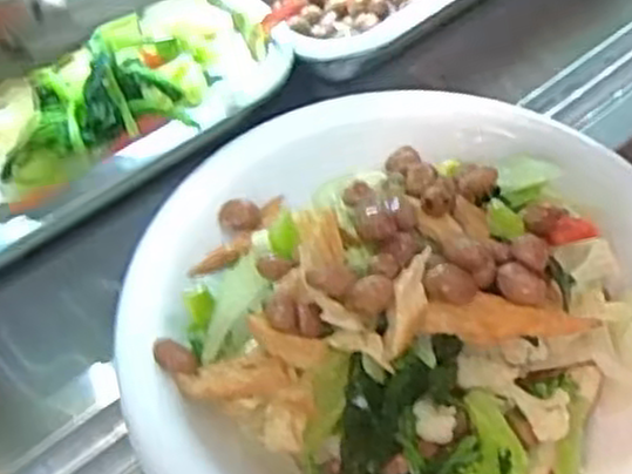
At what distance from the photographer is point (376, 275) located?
26.8cm

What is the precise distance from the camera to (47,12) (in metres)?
0.353

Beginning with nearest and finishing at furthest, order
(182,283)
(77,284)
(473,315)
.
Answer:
(473,315)
(182,283)
(77,284)

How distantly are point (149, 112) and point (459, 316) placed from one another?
0.194 meters

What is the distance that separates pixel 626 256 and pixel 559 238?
0.134 ft

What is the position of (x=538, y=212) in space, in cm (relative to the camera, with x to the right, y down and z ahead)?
(7.8, -0.8, 30.2)

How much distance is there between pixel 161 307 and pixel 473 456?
121mm

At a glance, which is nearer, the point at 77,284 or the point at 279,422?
the point at 279,422

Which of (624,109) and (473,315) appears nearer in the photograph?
(473,315)

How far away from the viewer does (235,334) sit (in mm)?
290

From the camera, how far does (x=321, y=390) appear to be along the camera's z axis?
0.276 meters

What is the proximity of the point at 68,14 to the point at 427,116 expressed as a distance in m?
0.146

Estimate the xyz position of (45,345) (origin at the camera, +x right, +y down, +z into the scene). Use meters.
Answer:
(-0.117, 0.048, 0.380)

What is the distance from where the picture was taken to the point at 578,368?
0.312 meters

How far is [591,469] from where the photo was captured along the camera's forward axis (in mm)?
283

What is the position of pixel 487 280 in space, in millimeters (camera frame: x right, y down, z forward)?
(55, 14, 275)

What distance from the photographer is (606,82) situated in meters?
0.444

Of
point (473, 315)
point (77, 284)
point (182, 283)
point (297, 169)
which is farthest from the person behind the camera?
point (77, 284)

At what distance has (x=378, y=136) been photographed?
1.179 feet

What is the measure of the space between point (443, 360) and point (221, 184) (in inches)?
4.76

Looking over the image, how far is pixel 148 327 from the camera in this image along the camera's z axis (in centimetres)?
30.5
